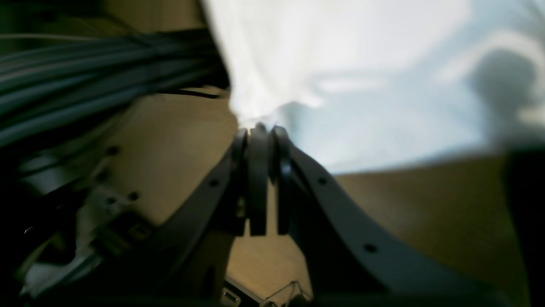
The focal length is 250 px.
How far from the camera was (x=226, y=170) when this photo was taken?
0.087m

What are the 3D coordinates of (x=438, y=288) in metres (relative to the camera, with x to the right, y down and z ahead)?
(0.031, 0.025, 0.048)

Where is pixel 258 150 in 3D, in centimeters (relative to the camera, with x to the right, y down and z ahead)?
(-0.5, -0.1, 9.3)

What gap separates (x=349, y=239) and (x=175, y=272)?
0.039m

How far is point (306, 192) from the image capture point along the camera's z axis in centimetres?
8.2

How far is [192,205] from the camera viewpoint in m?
0.072

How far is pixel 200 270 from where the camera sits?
0.203 ft

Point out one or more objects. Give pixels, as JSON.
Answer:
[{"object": "T-shirt", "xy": [321, 43]}]

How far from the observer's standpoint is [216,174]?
8.5 centimetres

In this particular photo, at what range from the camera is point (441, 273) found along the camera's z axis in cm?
5.2

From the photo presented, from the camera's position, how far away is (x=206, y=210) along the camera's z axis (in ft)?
0.226

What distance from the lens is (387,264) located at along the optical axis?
5.3cm
